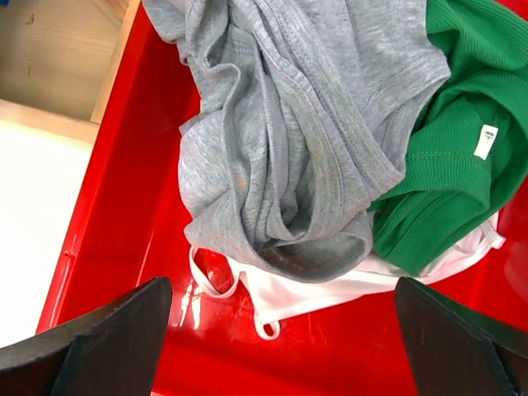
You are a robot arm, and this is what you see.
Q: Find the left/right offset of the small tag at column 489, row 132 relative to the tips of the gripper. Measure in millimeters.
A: Right 117 millimeters
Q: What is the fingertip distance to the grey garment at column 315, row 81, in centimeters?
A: Around 9.6 centimeters
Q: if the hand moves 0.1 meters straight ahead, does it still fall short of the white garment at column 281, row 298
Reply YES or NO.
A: NO
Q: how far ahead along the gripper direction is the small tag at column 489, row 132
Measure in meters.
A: Around 0.106 meters
